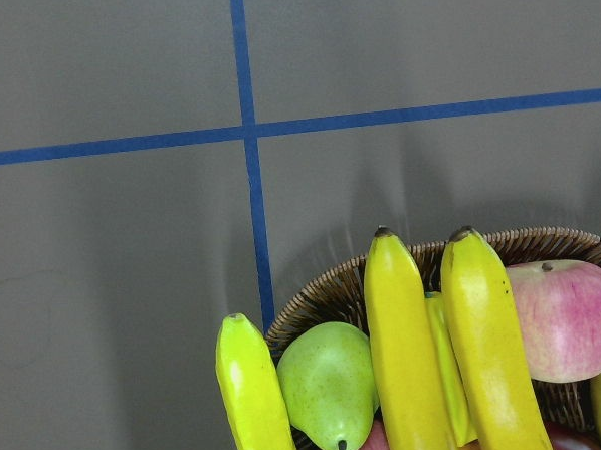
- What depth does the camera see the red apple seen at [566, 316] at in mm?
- 269 mm.
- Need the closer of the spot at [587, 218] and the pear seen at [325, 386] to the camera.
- The pear seen at [325, 386].
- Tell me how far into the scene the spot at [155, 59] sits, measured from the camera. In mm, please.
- 349 mm.
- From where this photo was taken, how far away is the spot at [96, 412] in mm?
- 357 mm.
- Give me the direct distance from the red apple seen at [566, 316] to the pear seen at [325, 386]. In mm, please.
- 146 mm.
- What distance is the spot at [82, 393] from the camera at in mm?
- 356 mm.
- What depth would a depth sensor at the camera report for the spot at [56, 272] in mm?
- 353 mm.
